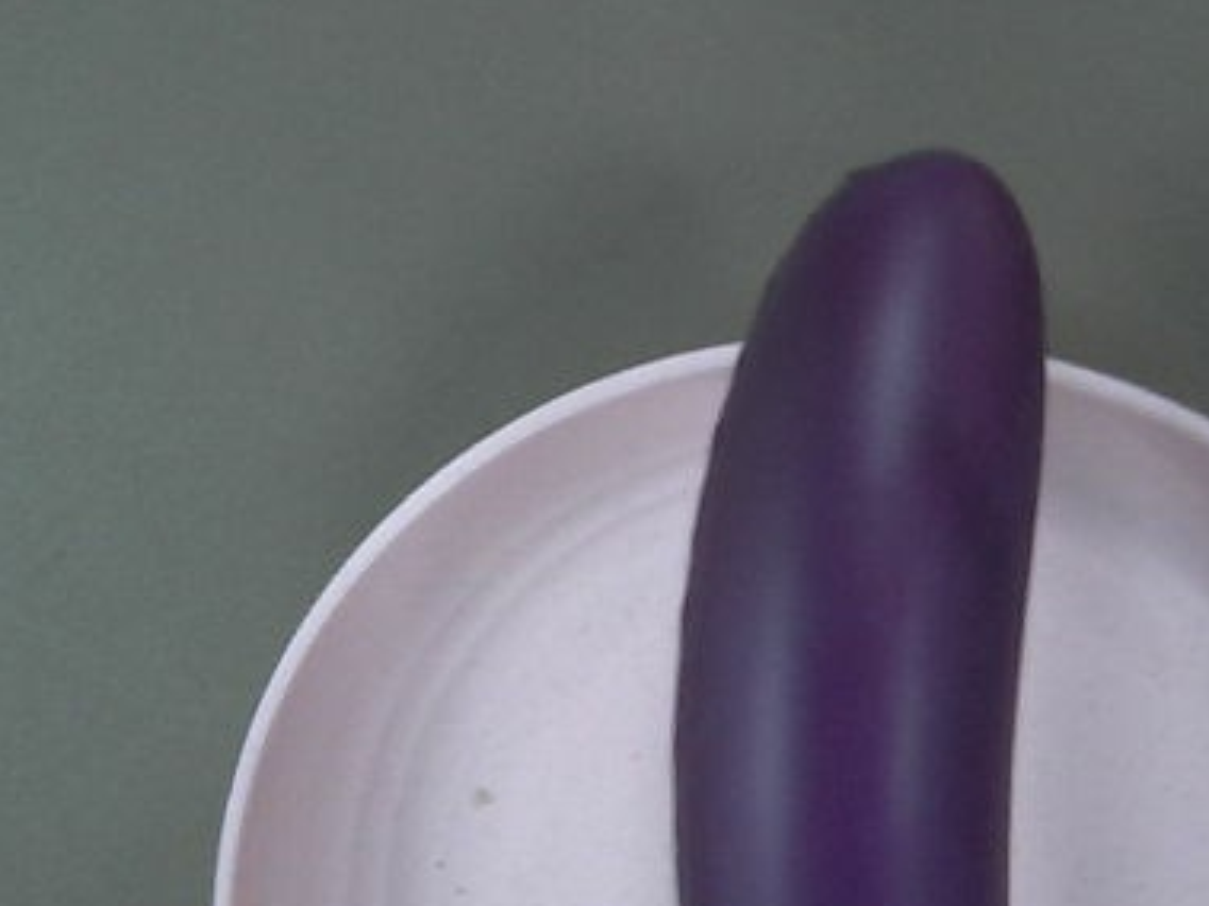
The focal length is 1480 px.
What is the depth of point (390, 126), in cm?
23.4
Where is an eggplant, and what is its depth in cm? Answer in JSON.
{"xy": [853, 604], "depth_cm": 13.2}
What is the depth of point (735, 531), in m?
0.141
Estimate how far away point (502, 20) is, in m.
0.230
